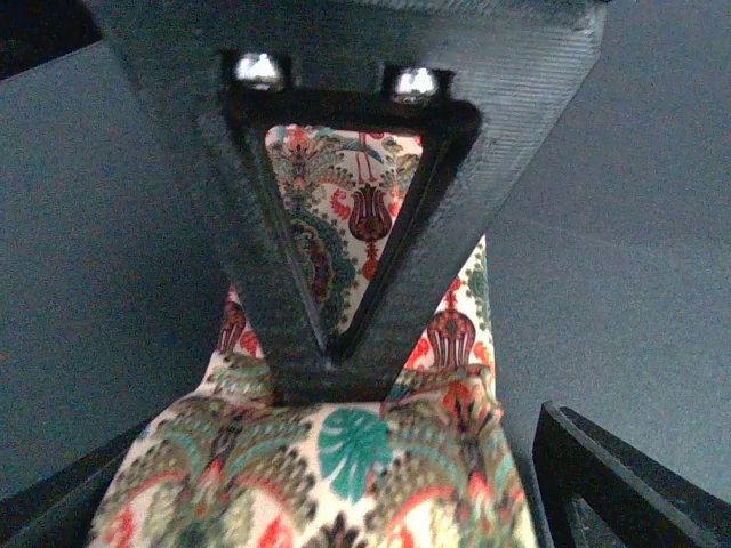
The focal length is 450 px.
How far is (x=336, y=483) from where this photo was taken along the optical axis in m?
0.061

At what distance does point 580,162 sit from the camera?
0.498 ft

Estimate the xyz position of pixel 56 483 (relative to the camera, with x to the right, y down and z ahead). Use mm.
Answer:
(-43, 28, 61)

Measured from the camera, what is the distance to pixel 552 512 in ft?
0.272

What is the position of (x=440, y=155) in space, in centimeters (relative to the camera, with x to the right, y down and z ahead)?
(1.1, -1.8, 6.6)

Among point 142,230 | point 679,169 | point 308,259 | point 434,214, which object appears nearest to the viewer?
point 434,214

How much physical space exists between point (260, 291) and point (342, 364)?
0.066 ft

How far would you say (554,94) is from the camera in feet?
0.192

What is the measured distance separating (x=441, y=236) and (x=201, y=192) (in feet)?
0.117

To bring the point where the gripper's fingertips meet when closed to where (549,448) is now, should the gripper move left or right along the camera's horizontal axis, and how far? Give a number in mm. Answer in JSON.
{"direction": "right", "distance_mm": 33}

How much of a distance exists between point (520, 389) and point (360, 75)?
0.275 feet

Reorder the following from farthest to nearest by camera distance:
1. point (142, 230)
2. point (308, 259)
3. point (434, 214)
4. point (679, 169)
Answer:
1. point (679, 169)
2. point (142, 230)
3. point (308, 259)
4. point (434, 214)

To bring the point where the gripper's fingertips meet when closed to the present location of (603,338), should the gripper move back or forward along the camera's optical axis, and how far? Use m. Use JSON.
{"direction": "forward", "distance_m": 0.022}

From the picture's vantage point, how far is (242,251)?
0.068 meters

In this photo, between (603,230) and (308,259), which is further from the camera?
(603,230)

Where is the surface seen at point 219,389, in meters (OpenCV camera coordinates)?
(-0.027, 0.021, 0.083)

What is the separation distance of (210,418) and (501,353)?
0.236 ft

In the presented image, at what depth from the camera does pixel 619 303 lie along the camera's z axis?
12.4cm

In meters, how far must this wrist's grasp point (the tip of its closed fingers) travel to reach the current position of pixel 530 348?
0.048

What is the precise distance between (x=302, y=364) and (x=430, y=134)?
0.145 feet

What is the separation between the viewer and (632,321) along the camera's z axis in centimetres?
12.1

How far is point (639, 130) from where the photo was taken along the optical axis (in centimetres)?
16.3

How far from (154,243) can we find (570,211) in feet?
0.406

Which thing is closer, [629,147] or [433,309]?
[433,309]

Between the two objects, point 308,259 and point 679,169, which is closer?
point 308,259

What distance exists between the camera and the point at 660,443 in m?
0.104

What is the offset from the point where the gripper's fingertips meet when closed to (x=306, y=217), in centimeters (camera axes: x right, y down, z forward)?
(-1.4, -4.7, 0.7)
